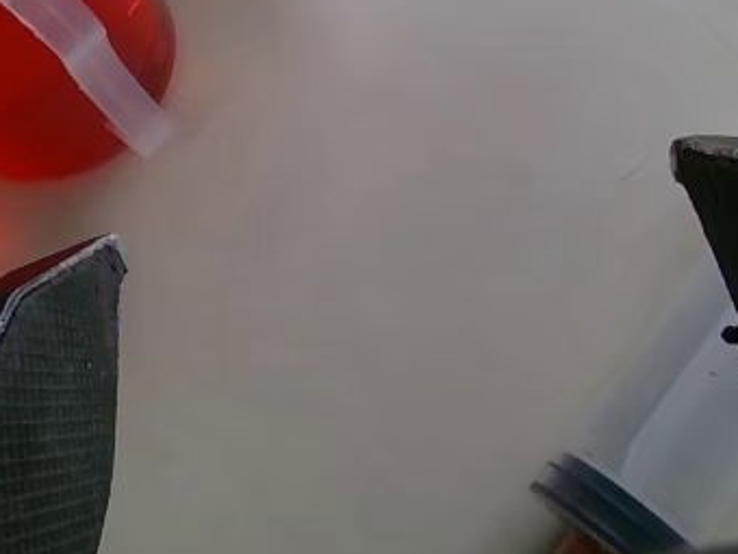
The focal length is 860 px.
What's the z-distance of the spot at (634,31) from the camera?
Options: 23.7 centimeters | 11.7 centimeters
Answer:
23.7 centimeters
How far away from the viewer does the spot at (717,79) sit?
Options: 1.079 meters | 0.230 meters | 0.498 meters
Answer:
0.230 meters
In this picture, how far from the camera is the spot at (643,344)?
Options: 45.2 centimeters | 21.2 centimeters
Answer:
21.2 centimeters
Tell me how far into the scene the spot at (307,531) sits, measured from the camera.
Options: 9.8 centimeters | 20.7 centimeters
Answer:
20.7 centimeters
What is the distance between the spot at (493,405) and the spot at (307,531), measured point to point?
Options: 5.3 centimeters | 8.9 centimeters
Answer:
5.3 centimeters
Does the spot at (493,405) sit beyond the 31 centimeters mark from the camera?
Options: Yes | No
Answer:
No
